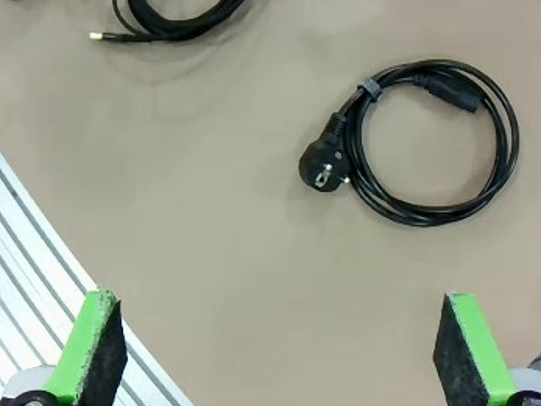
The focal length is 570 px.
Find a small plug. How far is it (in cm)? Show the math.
Position in the image: (325, 164)
Edge pixels: (303, 153), (345, 153)
Apparent size = 345 - 303 = 42 px
Physical size ≈ 3.3 cm
Distance = focal length · physical size / apparent size = 570 · 3.3 / 42 = 44.8 cm
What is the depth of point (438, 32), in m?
0.499
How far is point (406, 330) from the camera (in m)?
0.435
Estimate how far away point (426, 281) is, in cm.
44.4
